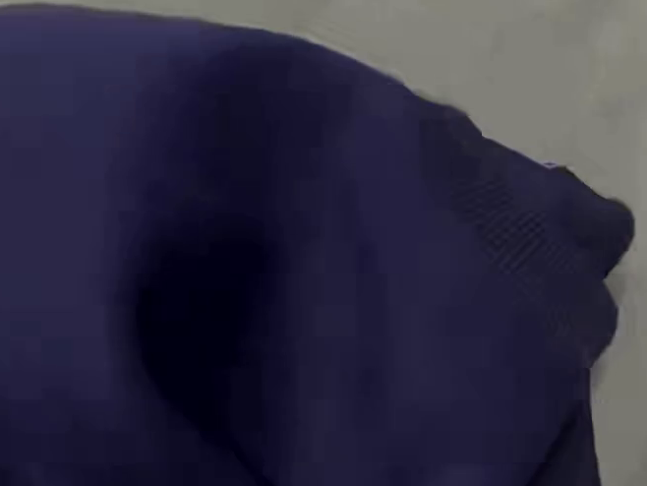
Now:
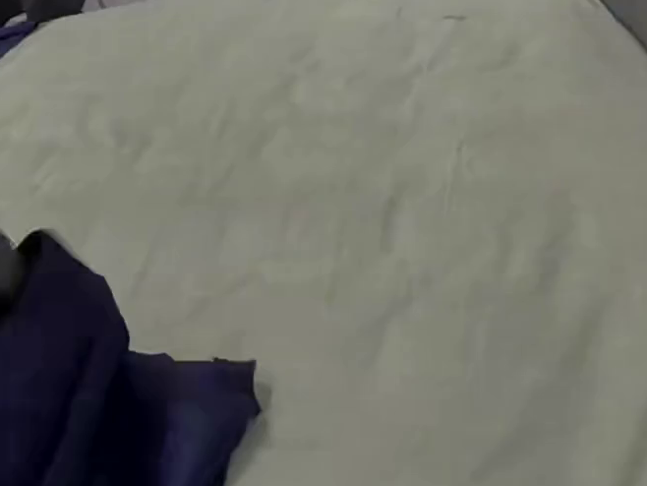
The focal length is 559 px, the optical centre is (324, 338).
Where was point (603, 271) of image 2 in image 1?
out of view
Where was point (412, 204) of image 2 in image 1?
out of view
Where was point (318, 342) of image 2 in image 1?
[208, 0]
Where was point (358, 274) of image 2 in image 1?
out of view
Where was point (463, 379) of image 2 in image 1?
[424, 96]
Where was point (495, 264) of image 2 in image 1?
out of view
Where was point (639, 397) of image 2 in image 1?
out of view
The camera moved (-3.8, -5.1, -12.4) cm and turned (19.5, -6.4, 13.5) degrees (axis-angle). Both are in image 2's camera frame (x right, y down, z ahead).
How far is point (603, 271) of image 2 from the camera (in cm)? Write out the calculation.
Match in image 1: out of view, so can't triangulate
Estimated depth ≈ 35.9 cm
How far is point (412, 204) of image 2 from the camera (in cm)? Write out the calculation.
Match in image 1: out of view, so can't triangulate
Estimated depth ≈ 42.6 cm
